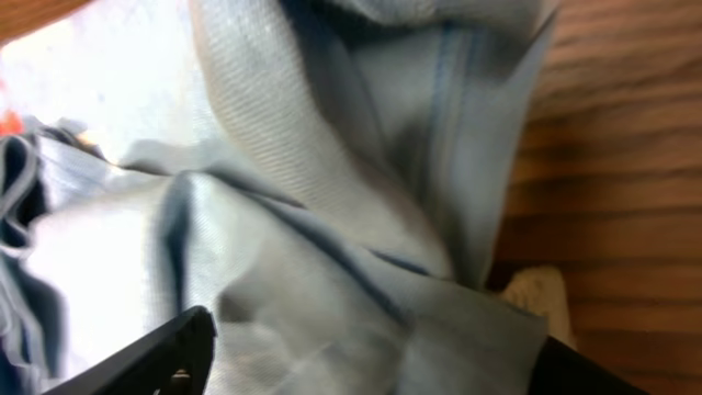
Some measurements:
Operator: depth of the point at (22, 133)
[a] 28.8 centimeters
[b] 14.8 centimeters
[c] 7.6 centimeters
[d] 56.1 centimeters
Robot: [b] 14.8 centimeters
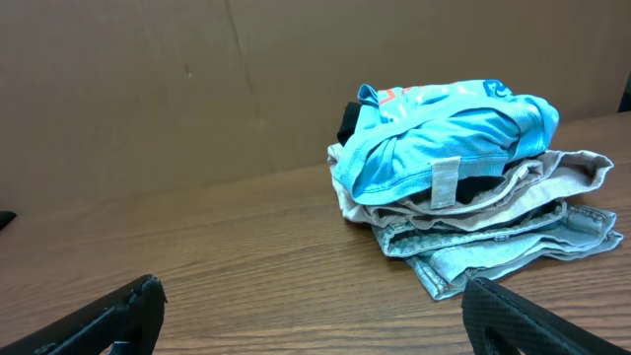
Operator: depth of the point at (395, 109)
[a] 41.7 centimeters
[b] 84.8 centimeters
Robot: [a] 41.7 centimeters
